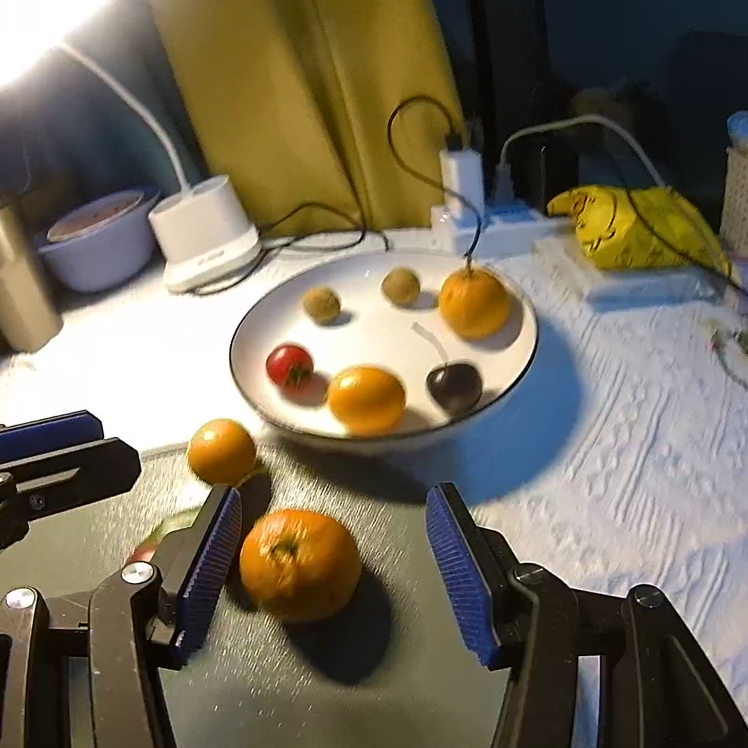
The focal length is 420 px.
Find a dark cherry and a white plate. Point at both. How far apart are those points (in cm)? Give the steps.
Dark cherry: at (454, 387), depth ≈ 19.4 cm
White plate: at (525, 331), depth ≈ 21.6 cm
Difference in the image plane ≈ 5.7 cm
Depth difference = 21.6 − 19.4 = 2.2 cm
Total distance = √(difference in the image plane² + depth difference²) = √(5.7² + 2.2²) = 6.1 cm
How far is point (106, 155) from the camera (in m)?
0.42
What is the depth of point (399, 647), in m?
0.13
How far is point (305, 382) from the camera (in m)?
0.23
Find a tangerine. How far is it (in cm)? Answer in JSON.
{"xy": [300, 572], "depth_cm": 12.7}
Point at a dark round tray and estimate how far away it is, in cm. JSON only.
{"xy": [340, 721], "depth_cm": 11.2}
